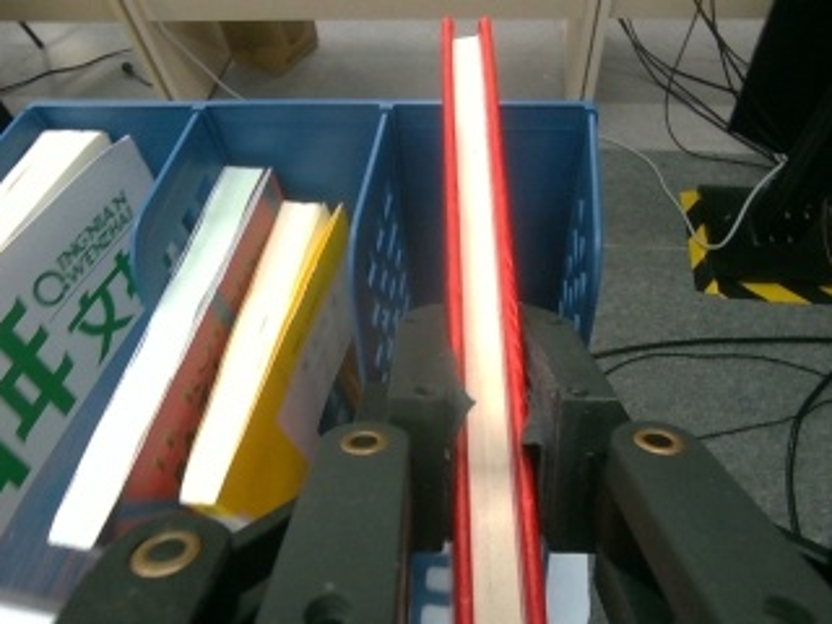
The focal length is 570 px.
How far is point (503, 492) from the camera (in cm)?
8.5
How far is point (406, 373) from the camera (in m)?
0.083
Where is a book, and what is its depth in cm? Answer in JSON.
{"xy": [123, 487], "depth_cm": 17.9}
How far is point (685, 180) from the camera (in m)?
1.411
